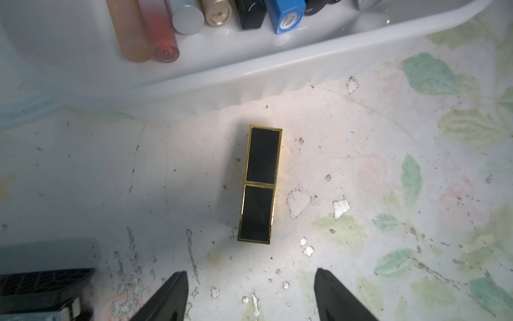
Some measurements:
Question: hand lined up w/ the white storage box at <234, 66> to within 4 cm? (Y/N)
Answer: N

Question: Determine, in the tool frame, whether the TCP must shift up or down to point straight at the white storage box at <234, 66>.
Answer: In the tool frame, the vertical direction toward the white storage box at <234, 66> is up.

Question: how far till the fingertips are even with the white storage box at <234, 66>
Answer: The white storage box at <234, 66> is 1.1 in ahead.

